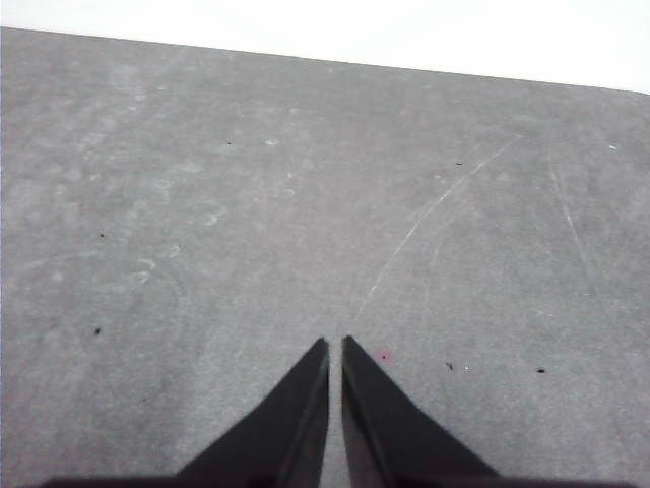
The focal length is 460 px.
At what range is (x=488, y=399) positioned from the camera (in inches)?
9.87

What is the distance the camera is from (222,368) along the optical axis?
0.25 metres

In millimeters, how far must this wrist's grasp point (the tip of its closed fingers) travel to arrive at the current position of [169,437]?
134

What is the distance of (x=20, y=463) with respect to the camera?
197 mm

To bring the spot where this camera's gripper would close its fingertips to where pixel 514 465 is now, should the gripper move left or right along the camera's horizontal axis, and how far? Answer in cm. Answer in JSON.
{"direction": "right", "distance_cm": 8.7}

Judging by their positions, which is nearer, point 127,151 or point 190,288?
point 190,288

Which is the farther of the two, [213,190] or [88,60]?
[88,60]

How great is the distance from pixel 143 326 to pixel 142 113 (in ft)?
0.95

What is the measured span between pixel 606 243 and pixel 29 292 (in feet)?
1.38

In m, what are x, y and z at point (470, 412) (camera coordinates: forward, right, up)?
(0.243, 0.073, -0.090)

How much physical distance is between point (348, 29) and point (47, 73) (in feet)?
1.26

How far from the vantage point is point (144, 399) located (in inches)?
8.96

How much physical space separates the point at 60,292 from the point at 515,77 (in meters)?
0.66

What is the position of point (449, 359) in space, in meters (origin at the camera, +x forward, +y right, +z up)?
(0.268, 0.068, -0.068)

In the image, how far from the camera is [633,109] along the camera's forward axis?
650mm

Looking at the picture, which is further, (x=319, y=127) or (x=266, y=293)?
(x=319, y=127)

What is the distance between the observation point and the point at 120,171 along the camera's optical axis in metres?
0.38

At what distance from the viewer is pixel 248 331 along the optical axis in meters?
0.27

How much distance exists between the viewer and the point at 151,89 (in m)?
0.52

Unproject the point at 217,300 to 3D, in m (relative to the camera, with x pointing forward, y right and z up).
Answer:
(0.284, -0.071, -0.036)

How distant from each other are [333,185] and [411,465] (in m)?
0.34

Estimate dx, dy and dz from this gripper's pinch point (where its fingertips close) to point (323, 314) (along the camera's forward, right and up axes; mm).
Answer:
(161, -7, -15)

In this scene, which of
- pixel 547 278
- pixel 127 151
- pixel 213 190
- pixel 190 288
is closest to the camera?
pixel 190 288

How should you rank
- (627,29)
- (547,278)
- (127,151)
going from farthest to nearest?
(627,29)
(127,151)
(547,278)

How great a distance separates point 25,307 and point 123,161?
17.1 cm

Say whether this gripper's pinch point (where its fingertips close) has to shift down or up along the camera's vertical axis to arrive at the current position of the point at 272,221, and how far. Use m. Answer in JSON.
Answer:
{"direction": "up", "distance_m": 0.046}

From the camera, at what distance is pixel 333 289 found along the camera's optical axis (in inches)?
11.90
